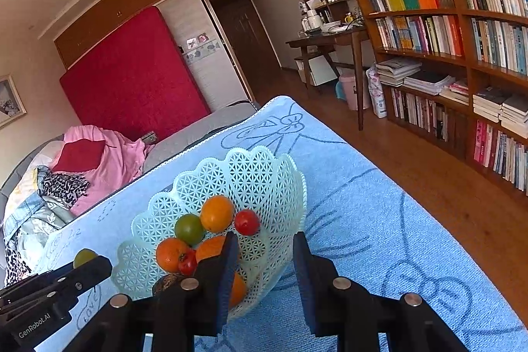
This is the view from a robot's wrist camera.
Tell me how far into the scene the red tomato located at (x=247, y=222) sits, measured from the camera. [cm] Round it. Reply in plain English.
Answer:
The depth at the red tomato located at (x=247, y=222) is 23 cm.
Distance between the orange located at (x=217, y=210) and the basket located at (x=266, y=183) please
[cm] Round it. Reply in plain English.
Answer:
As the crow flies, the orange located at (x=217, y=210) to the basket located at (x=266, y=183) is 6 cm.
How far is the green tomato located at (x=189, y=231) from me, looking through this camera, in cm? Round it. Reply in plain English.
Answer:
Measured from the camera, the green tomato located at (x=189, y=231) is 25 cm away.
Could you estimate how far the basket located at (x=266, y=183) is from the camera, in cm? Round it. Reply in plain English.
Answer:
Seen from the camera, the basket located at (x=266, y=183) lies at a depth of 25 cm.
